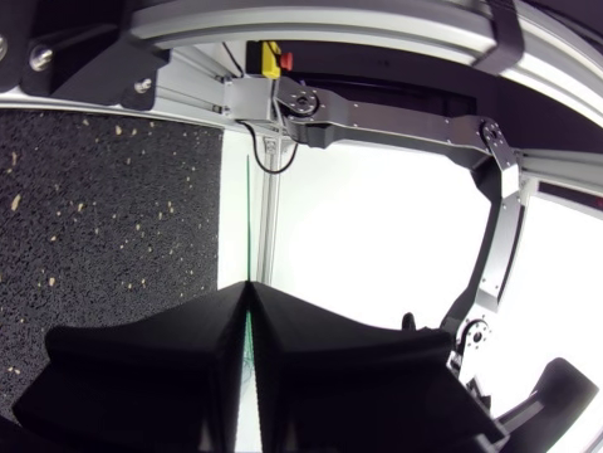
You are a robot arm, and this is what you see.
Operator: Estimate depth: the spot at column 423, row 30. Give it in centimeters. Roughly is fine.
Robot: That's 8 centimeters.
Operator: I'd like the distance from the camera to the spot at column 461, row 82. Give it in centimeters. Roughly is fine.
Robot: Depth: 211 centimeters.
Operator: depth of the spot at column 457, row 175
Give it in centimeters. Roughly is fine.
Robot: Looks like 76 centimeters.
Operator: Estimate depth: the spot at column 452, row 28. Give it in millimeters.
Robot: 74 millimeters.
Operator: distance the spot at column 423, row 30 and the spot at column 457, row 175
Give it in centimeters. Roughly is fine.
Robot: 80 centimeters or so.
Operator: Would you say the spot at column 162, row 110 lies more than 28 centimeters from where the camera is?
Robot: No
